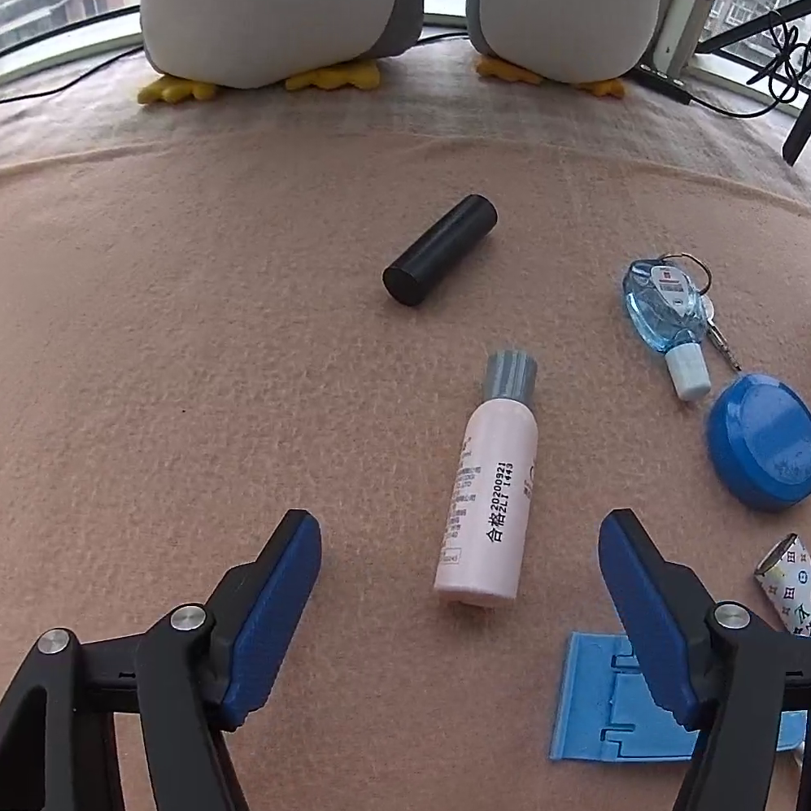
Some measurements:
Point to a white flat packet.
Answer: not in view
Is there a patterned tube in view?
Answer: yep
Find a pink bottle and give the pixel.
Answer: x=489, y=490
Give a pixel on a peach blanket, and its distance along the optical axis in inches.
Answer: x=63, y=372, 5 in
